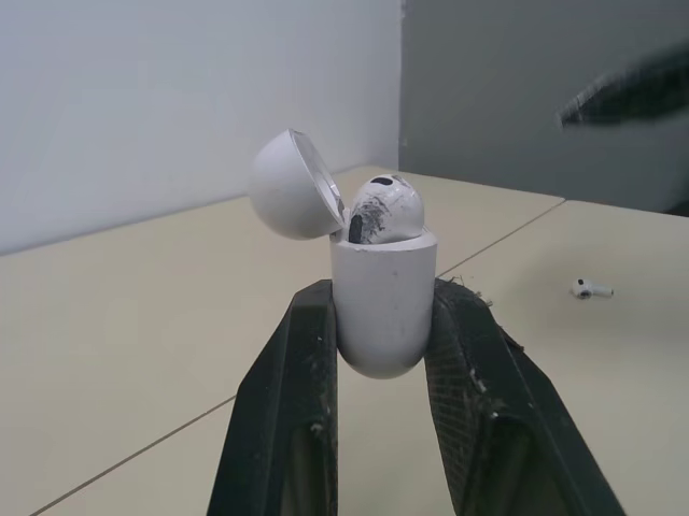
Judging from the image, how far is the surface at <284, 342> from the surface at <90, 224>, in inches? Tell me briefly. About 22.7 in apart.
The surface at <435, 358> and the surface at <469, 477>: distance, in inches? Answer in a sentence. It's about 0.8 in.
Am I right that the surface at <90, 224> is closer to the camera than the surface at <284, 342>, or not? nope
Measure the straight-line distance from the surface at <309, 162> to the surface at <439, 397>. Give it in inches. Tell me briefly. About 1.9 in apart.
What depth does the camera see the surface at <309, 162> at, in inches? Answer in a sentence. I'd estimate 3.0 in.
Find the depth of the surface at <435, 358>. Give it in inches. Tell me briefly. Around 3.1 in.
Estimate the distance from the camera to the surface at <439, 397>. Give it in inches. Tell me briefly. About 3.0 in from the camera.
